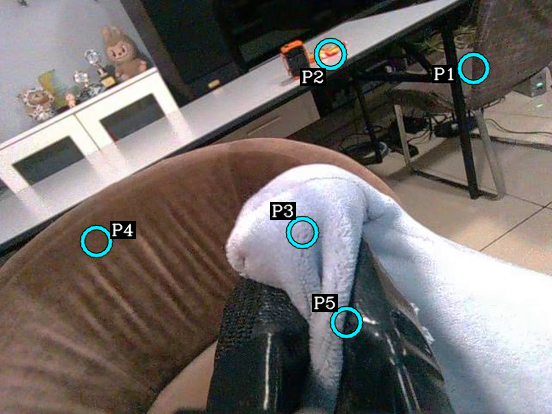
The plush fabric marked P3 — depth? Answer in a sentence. The distance from the camera to the plush fabric marked P3 is 2.6 in.
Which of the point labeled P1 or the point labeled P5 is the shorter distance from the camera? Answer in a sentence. Checking the point labeled P1 against the point labeled P5, the one with less depth is the point labeled P5.
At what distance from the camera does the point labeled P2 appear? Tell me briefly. The depth of the point labeled P2 is 40.8 in.
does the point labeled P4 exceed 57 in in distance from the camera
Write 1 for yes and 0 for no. 0
